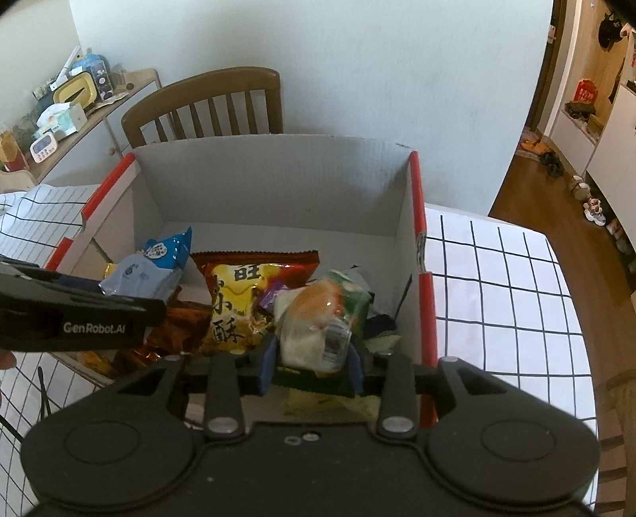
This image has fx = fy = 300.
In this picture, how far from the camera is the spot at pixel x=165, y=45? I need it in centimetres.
69.6cm
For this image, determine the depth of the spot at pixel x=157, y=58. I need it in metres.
0.735m
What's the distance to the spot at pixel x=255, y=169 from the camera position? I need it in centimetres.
26.2cm
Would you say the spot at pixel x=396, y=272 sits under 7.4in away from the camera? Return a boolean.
False
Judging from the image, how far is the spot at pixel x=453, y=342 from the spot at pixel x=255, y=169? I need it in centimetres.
23.8cm
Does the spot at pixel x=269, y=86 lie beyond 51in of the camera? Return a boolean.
False
